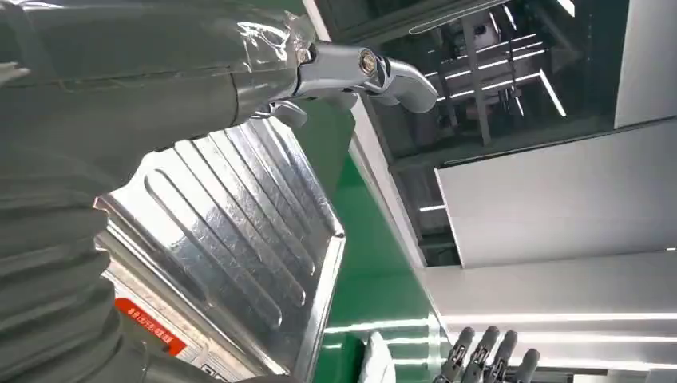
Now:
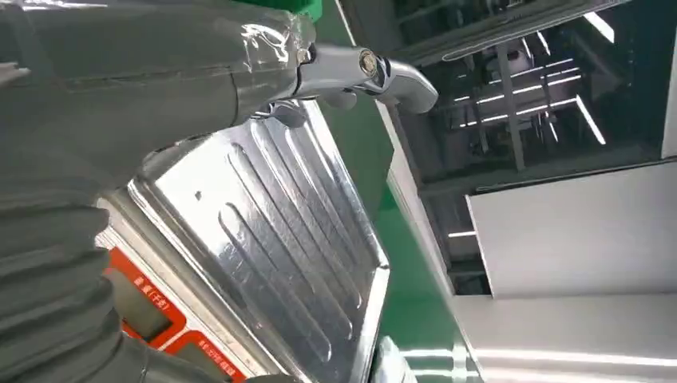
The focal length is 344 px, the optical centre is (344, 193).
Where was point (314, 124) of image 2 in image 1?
hidden
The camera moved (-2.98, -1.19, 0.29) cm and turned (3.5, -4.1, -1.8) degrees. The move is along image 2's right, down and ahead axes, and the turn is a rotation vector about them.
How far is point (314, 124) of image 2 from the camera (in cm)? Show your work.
In image 1: hidden, so can't triangulate
Depth by eye ~ 38.9 cm
